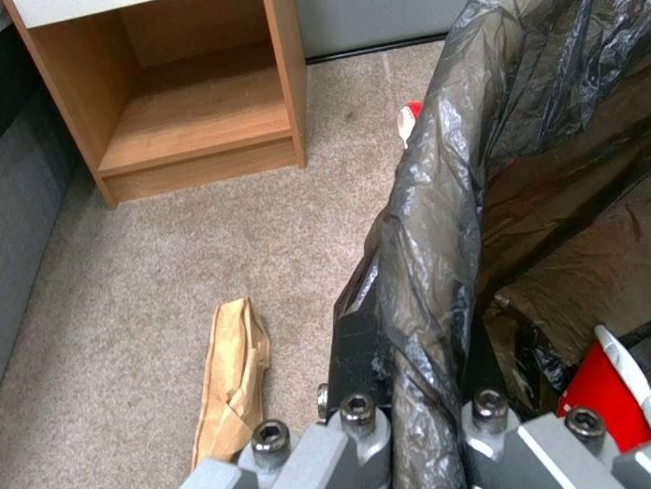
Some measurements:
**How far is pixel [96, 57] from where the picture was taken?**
904 millimetres

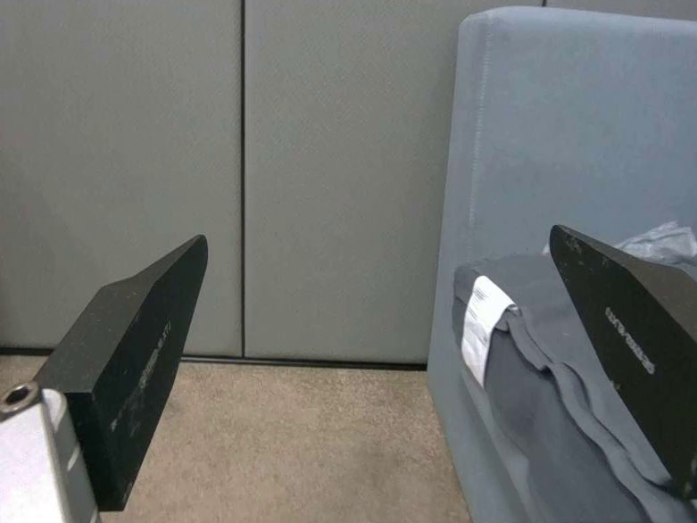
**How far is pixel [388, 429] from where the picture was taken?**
808 millimetres

